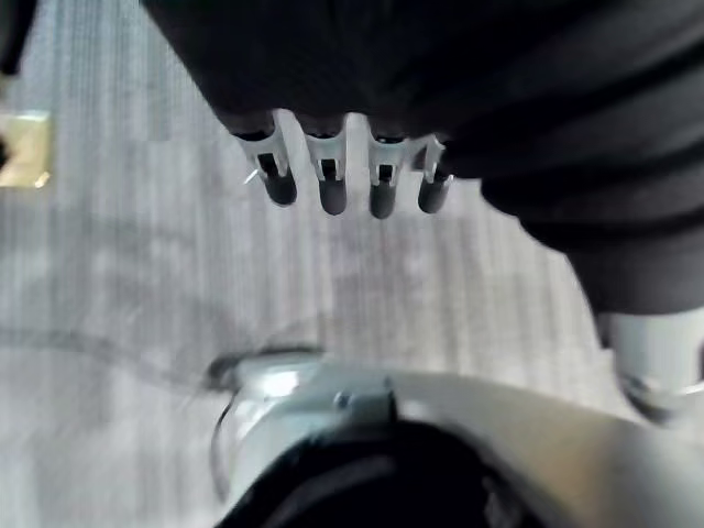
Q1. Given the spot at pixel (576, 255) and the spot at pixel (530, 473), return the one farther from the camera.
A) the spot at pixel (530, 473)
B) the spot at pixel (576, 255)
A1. A)

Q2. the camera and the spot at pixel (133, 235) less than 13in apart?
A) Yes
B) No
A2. B)

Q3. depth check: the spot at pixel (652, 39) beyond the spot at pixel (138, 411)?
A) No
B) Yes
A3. A)

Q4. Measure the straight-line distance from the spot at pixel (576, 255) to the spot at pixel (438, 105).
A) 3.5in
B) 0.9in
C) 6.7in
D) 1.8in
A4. D)

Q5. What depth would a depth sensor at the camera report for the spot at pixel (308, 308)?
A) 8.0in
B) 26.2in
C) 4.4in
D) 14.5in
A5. B)

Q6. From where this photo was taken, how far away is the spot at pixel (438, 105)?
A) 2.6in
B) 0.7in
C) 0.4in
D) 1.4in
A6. A)

